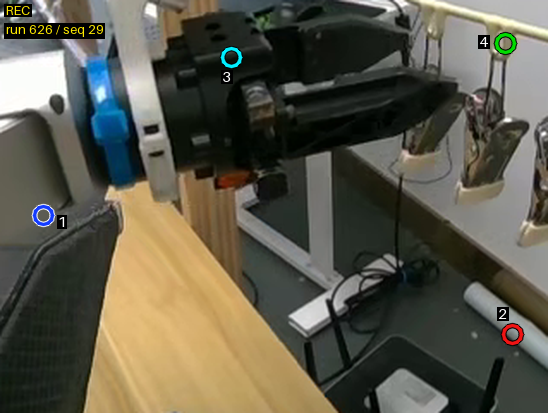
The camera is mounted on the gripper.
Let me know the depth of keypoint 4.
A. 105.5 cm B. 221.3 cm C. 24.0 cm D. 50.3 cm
C
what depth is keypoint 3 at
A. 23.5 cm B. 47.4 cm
A
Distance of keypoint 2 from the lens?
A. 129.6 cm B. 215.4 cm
A
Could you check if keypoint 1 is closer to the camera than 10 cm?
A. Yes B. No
B
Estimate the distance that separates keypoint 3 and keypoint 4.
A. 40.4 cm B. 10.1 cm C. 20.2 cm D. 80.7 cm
B
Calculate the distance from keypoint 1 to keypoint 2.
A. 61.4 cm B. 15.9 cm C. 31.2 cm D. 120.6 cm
D
